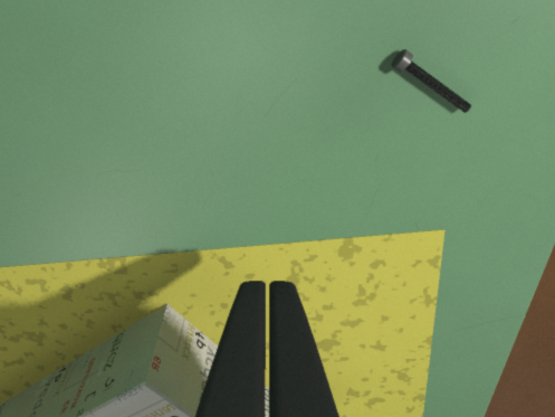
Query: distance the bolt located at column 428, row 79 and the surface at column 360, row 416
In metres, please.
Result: Straight line: 0.165 metres.
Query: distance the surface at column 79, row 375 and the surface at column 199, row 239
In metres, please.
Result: Straight line: 0.081 metres.
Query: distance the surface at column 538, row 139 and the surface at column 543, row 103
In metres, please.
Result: Straight line: 0.012 metres.
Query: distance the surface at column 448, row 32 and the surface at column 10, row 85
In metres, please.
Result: Straight line: 0.126 metres.
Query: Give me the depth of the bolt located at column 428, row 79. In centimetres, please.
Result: About 12.3 centimetres from the camera.
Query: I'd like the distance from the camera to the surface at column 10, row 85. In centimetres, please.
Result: 12.6 centimetres, roughly.
